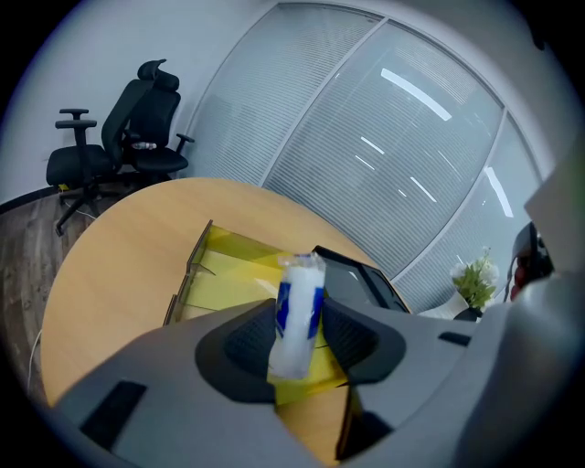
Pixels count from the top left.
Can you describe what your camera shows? My gripper is holding a white and blue wrapped item above an open yellow container on a round wooden table, in a room with black office chairs, windows with blinds and a plant with white flowers.
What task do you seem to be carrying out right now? I seem to be moving a wrapped item into or out of an open container on the table.
Which of the yellow box at column 228, row 273 and the surface at column 369, row 190 is the camera farther from? surface at column 369, row 190
Is it more than 100 cm from the camera to the surface at column 378, row 216? No
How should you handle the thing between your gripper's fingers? Hold it gently but securely so that its plastic wrapping isn't torn or crushed and it doesn't slip.
How far is the surface at column 260, row 189 from where the picture was taken? [cm] 56.9
If I'm looking through this camera, how far away is the surface at column 283, row 245? [cm] 33.3
